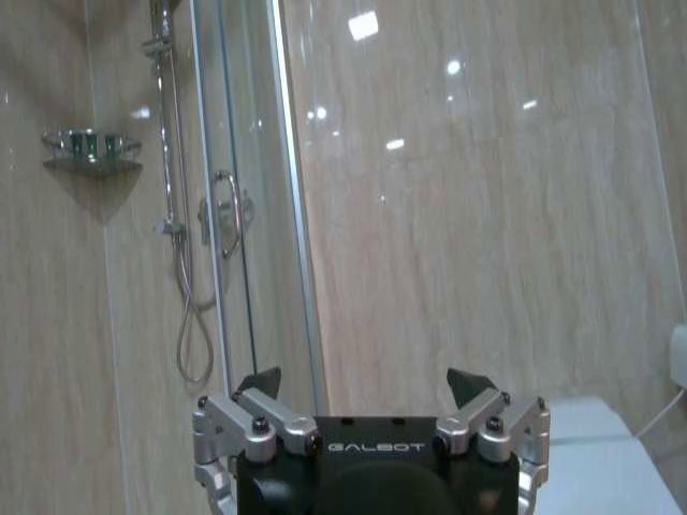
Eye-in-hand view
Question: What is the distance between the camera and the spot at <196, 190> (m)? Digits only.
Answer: 1.308

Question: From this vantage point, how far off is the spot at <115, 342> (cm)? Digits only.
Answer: 136.5

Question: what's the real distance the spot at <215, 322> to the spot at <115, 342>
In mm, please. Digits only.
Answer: 445

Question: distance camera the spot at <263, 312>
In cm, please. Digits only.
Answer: 123.9

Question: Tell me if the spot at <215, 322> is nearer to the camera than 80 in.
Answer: yes

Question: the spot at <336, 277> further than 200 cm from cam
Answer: no

